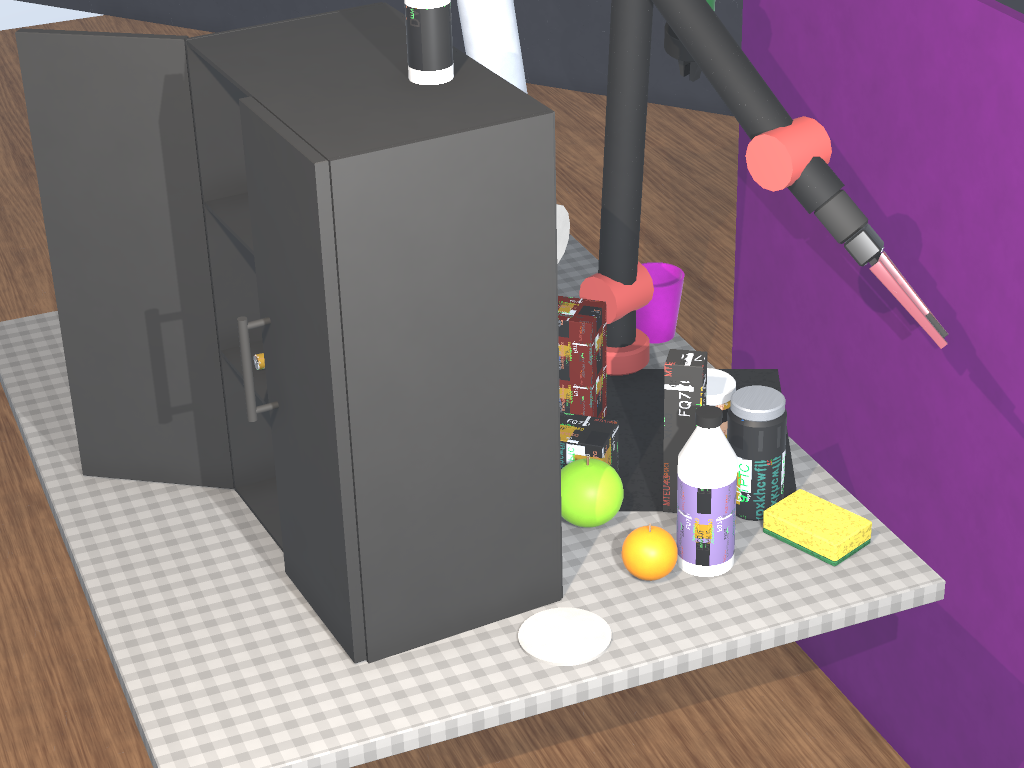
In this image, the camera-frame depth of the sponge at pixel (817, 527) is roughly 2.3m.
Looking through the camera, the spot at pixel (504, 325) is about 2.0m away.
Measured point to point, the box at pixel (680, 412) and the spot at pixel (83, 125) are 0.8m apart.
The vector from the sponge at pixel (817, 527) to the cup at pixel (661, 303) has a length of 0.5m.
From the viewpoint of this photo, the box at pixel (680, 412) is 2.3m away.
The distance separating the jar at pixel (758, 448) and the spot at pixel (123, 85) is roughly 0.8m.
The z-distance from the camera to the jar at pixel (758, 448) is 2.3m.
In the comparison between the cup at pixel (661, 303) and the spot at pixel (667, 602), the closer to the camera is the spot at pixel (667, 602).
